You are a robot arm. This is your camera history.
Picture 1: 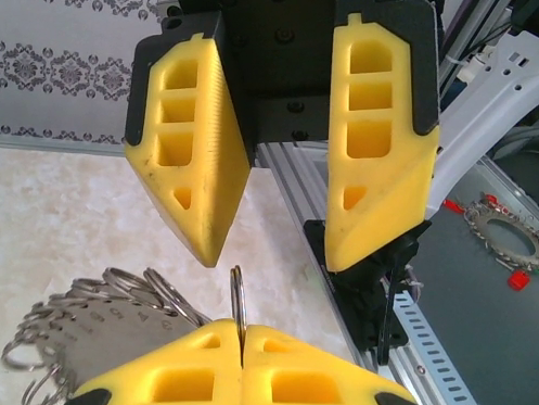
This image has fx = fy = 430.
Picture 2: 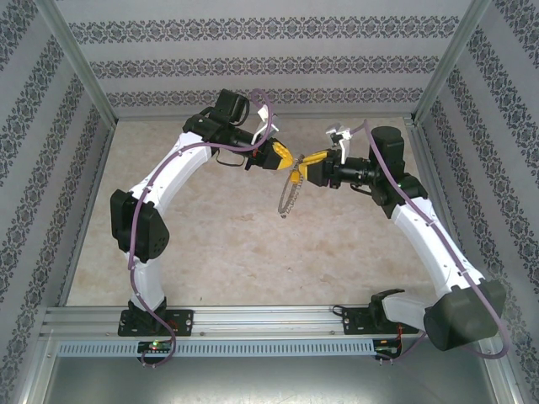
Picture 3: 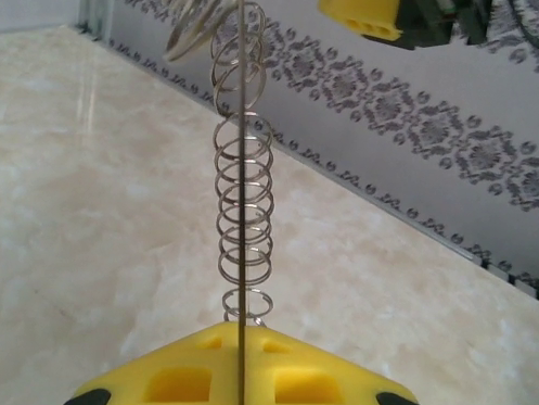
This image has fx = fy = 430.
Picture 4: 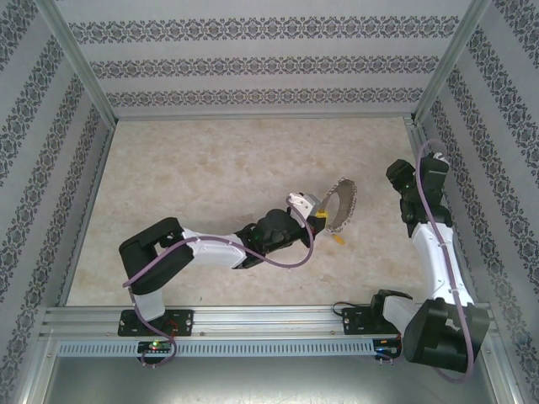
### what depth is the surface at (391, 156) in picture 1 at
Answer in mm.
around 104 millimeters

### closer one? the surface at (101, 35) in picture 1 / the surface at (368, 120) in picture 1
the surface at (368, 120) in picture 1

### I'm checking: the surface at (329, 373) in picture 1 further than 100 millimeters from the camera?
no

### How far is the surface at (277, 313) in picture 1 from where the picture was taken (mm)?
around 495 millimeters

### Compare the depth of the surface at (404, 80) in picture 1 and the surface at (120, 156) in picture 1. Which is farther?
the surface at (120, 156) in picture 1

